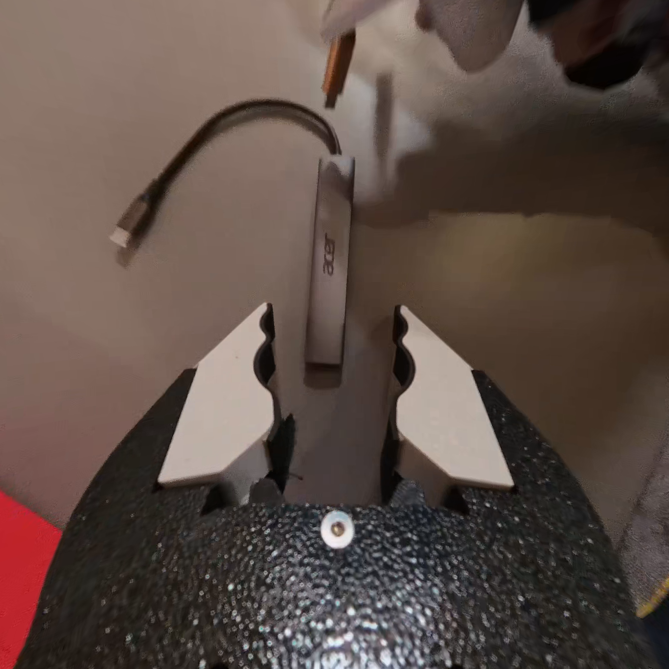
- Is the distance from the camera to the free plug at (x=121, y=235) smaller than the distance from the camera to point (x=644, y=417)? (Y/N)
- N
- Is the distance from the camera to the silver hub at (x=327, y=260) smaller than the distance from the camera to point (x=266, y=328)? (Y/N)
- N
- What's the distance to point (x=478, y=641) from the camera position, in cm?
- 3.8 cm
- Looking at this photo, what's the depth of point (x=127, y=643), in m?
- 0.038 m
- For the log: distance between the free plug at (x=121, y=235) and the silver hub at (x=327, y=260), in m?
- 0.126 m
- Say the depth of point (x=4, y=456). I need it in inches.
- 6.4 in
